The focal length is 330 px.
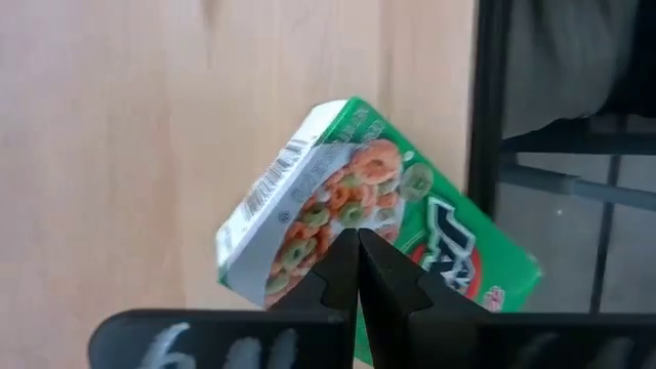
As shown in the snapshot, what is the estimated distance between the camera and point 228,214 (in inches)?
5.73

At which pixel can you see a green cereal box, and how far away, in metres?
(411, 226), 0.127 metres

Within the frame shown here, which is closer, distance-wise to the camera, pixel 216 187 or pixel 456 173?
pixel 216 187

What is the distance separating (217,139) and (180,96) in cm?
2.2

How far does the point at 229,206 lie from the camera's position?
0.145 meters

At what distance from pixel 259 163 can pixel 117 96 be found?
0.059m

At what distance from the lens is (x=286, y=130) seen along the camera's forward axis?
14.8 centimetres

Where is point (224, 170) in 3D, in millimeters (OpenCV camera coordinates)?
(-45, -7, 142)

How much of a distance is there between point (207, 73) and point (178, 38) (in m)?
0.016

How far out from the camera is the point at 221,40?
13.3 cm

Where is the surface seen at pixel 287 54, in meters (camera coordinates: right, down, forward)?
(-0.018, -0.057, 0.143)

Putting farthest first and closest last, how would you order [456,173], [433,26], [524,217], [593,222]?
[593,222] > [524,217] > [456,173] > [433,26]

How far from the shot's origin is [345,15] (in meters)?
0.149

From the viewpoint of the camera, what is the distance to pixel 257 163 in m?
0.146

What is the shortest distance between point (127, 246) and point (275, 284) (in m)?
0.066

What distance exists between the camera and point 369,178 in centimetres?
12.0

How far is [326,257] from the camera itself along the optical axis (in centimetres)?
8.1

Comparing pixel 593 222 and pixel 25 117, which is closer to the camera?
pixel 25 117
